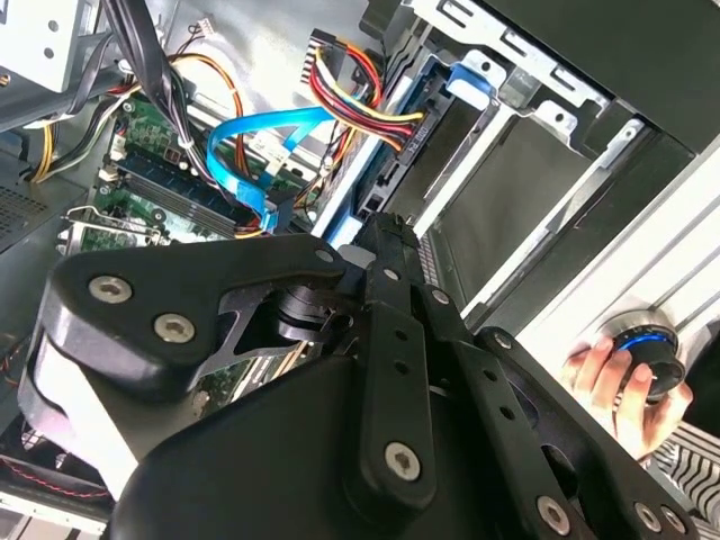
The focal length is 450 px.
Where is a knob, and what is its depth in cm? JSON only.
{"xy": [648, 352], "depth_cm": 39.1}
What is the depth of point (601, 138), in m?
0.165
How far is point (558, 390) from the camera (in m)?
0.106
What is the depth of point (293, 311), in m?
0.108
